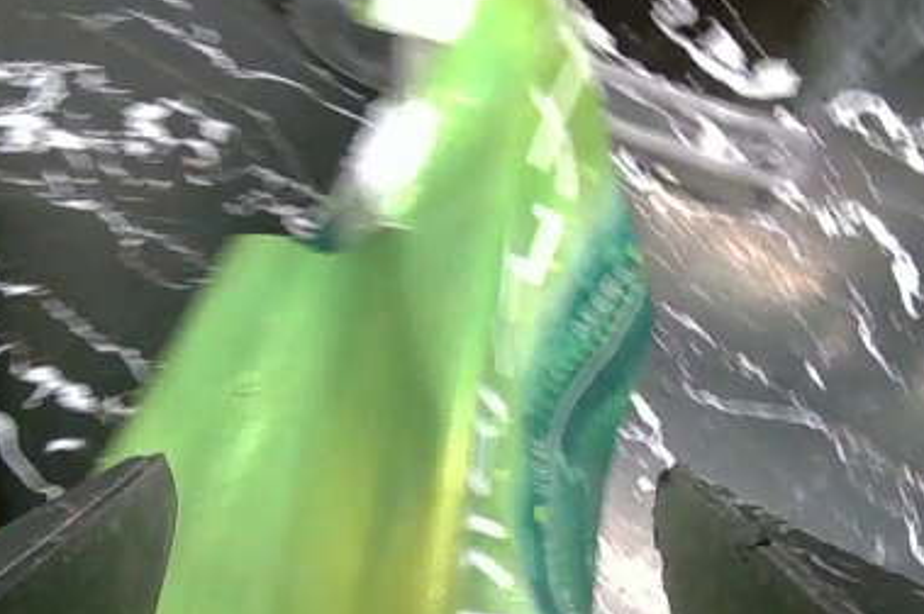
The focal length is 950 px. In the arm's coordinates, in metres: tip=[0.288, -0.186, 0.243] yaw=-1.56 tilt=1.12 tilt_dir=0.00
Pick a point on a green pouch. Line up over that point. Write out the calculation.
Green pouch: pixel (381, 412)
Where the gripper would land: (403, 500)
Gap right in the picture ≈ -0.005 m
Gap up in the picture ≈ 0.017 m
Picture right, in the arm's axes = (cos(yaw), sin(yaw)) = (cos(-1.56), sin(-1.56)) = (0.011, -1.000)
Picture up, in the arm's axes = (-sin(yaw), cos(yaw)) = (1.000, 0.011)
Move = gap right × picture right + gap up × picture up = -0.005 × (0.011, -1.000) + 0.017 × (1.000, 0.011) = (0.017, 0.005) m
Goal = tip + move = (0.288, -0.186) + (0.017, 0.005) = (0.305, -0.181) m
Length of the move = √(0.017² + 0.005²) = 0.018 m
Lined up to begin with (within 0.02 m)? 0.018 < 0.02, so yes
